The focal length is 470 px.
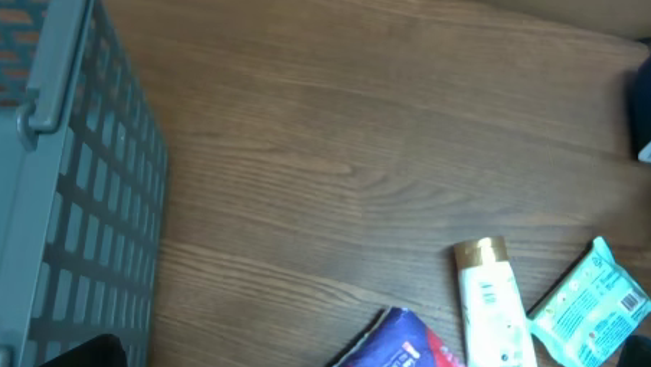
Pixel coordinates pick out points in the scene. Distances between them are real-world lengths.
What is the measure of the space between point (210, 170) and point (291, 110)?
11.0 centimetres

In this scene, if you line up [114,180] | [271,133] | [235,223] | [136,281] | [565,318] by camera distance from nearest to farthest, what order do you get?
[114,180], [136,281], [565,318], [235,223], [271,133]

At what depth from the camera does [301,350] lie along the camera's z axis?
44.2 centimetres

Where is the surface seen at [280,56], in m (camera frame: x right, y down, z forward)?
(-0.052, -0.147, 0.553)

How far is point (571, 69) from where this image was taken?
1.780ft

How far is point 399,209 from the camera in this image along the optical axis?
1.599 feet

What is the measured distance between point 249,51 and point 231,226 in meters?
0.21

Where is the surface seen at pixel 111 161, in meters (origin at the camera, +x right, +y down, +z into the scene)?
(-0.139, -0.014, 0.318)

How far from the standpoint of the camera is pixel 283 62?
55.0 cm

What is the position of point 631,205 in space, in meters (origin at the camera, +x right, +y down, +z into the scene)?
(0.335, 0.023, 0.484)

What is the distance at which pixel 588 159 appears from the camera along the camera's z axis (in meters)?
0.50

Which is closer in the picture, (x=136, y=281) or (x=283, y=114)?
(x=136, y=281)

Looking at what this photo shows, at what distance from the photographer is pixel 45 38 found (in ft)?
0.74

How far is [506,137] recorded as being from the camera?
0.51 meters

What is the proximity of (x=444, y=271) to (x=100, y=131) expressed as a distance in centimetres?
33.0

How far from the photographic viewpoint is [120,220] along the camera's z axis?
33.9 cm

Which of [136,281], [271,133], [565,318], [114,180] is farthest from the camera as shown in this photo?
[271,133]

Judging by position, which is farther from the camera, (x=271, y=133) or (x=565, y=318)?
(x=271, y=133)

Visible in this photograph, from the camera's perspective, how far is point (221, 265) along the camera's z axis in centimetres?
47.2

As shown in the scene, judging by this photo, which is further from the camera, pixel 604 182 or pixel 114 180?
pixel 604 182

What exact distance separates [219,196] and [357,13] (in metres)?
0.28

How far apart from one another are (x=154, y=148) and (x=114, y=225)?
4.64 inches

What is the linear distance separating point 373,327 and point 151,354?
209mm
